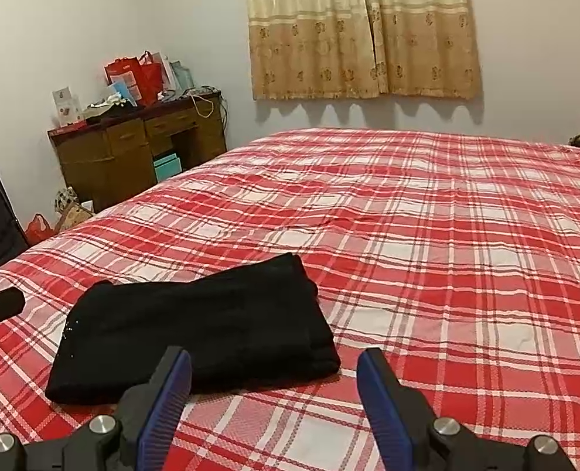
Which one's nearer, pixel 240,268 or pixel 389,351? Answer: pixel 389,351
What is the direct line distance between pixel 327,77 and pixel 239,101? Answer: about 748mm
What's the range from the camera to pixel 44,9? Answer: about 1614mm
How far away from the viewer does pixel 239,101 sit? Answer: about 2592mm
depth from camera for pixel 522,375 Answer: about 267mm
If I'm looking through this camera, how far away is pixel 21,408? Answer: about 269mm
